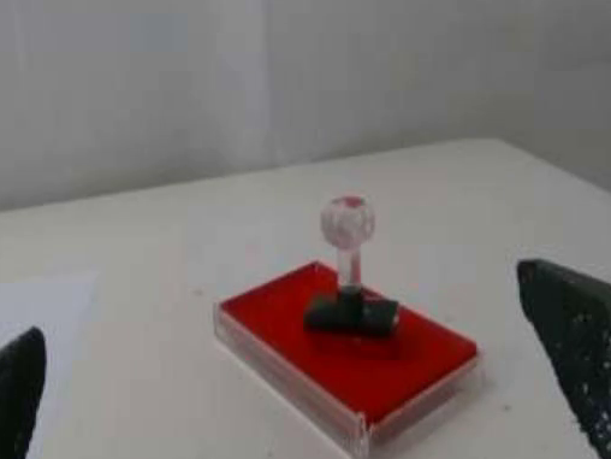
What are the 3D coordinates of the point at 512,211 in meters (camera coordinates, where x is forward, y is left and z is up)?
(0.501, -0.170, 0.011)

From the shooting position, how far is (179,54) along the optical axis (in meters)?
0.612

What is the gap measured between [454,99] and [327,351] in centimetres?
43.9

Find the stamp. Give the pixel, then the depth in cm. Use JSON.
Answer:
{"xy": [351, 280], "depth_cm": 32.7}

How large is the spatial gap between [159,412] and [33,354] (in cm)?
20.1

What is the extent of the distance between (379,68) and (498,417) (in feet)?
1.390

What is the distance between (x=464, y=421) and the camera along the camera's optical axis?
0.965 ft

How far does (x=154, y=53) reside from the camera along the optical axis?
0.605 m

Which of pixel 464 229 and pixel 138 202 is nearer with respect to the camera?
pixel 464 229

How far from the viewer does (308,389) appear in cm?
30.0

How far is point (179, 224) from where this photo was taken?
1.715ft

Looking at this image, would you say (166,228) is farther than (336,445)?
Yes

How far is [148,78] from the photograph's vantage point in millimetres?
609

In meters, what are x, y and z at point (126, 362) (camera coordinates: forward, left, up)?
(0.347, 0.109, -0.061)

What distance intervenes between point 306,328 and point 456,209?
0.758 ft

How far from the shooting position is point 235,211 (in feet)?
1.785

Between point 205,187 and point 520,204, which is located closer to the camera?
point 520,204

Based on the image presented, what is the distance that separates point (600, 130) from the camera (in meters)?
0.740
